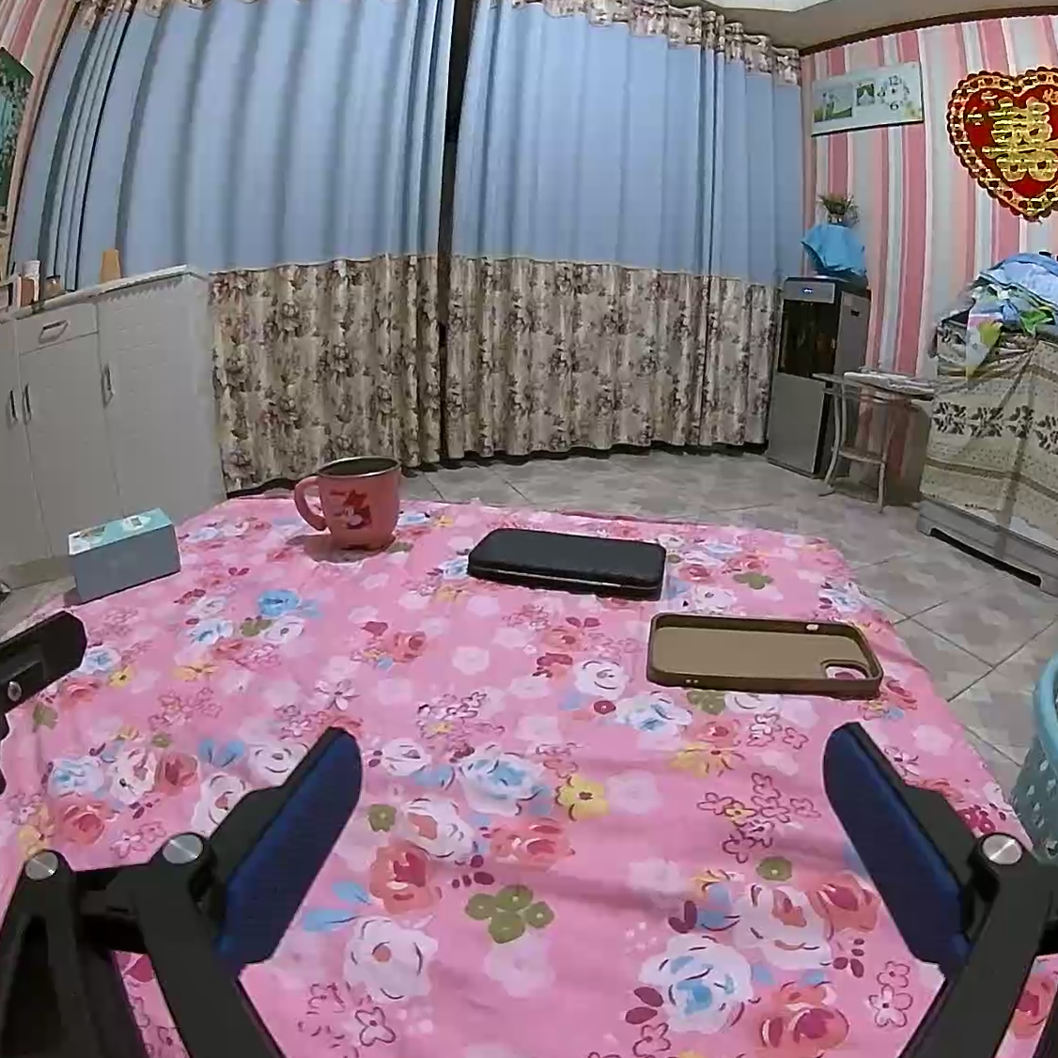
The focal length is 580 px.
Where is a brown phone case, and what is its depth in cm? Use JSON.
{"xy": [693, 649], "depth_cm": 36.2}
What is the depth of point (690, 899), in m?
0.189
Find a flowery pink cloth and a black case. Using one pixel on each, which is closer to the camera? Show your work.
Flowery pink cloth: pixel (595, 921), depth ≈ 18.1 cm
Black case: pixel (511, 556), depth ≈ 45.8 cm
Depths: 18.1 < 45.8
Closer to the camera: flowery pink cloth
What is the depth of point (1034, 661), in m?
1.179
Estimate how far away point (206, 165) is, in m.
1.484
